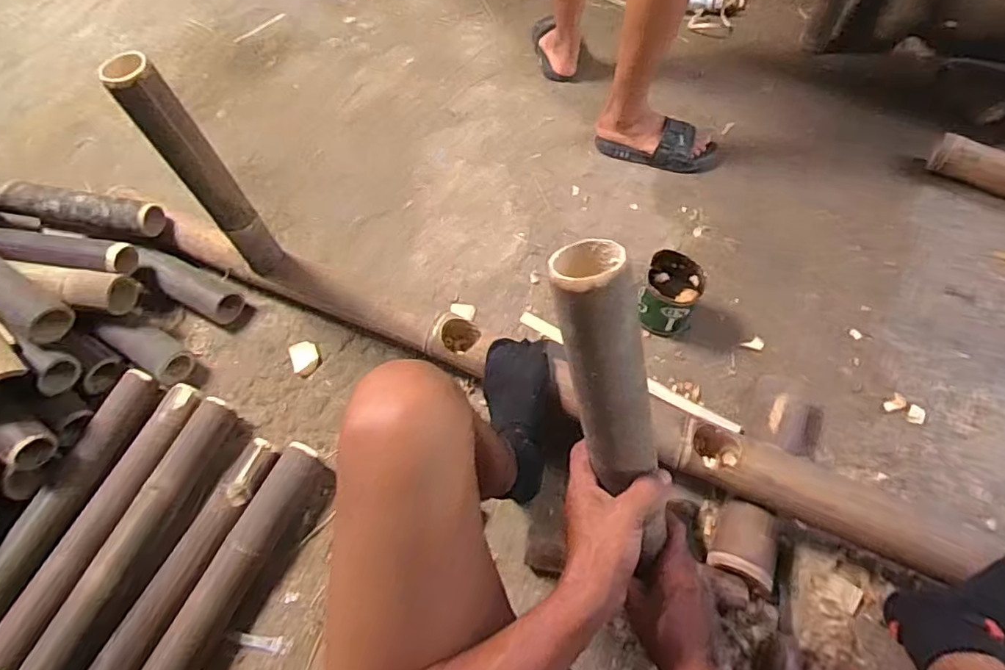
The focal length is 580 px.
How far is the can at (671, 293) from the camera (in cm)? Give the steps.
Opposite edges: (683, 254), (658, 336)
Actual span ≈ 15.0 cm
Apparent span = √((683 - 658)² + (336 - 254)²) = 86 px
Depth = focal length × actual span / apparent span = 580 × 15.0 / 86 = 101.2 cm
